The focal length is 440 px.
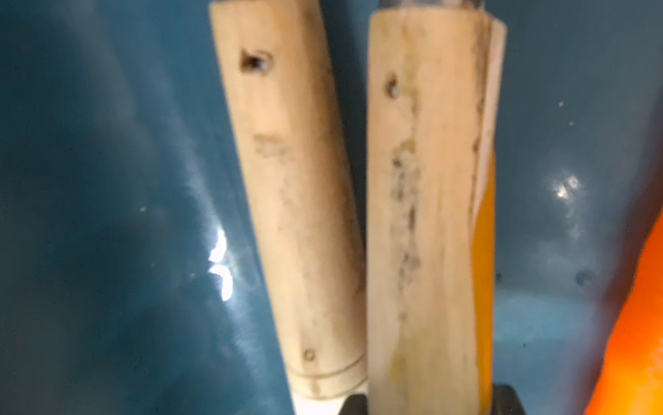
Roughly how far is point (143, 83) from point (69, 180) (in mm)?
25

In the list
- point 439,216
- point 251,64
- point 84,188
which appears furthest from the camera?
point 84,188

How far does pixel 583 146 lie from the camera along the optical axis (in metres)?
0.094

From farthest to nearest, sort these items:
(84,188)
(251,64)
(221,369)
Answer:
(221,369) > (84,188) > (251,64)

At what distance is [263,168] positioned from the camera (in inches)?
3.70

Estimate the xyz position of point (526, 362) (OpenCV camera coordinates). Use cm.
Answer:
(5.7, 4.2, 12.4)

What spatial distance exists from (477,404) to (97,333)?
84 mm

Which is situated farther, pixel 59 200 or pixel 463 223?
pixel 59 200

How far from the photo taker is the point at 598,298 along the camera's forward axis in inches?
4.31

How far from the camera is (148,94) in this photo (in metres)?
0.113

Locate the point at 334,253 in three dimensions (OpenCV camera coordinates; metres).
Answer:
(0.002, 0.009, 0.101)

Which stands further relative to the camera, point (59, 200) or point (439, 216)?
point (59, 200)

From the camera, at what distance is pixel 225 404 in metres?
0.144

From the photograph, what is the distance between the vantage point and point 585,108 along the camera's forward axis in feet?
0.295

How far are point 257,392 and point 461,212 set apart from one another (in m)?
0.103

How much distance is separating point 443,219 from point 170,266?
0.083 metres

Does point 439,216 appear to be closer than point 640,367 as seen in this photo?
Yes

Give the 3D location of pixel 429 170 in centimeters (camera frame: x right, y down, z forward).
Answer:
(1.5, -0.5, 6.6)

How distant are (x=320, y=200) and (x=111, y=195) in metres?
0.050

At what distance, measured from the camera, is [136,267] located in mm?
121

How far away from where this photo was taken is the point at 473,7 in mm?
63

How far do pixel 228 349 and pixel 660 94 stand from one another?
13.0 cm

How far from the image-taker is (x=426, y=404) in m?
0.074
